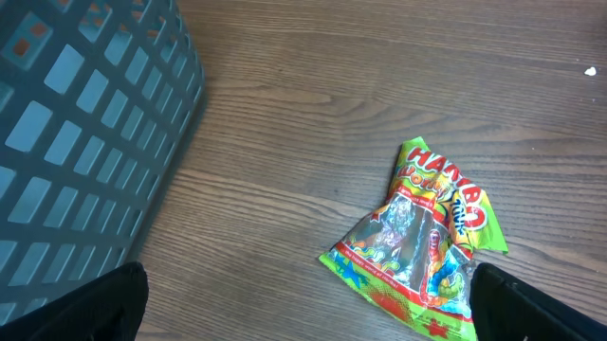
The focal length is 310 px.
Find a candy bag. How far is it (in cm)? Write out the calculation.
Pixel: (401, 256)
Endpoints: (388, 311), (479, 187)
Apparent span = sqrt((479 - 388)^2 + (311 - 187)^2) = 154 px
Real span: about 13.4 cm
Distance from the camera = focal length * real span / apparent span = 310 * 13.4 / 154 = 27.0 cm
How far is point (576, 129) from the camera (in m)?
0.32
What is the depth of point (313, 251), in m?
0.31
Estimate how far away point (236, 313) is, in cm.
29.9
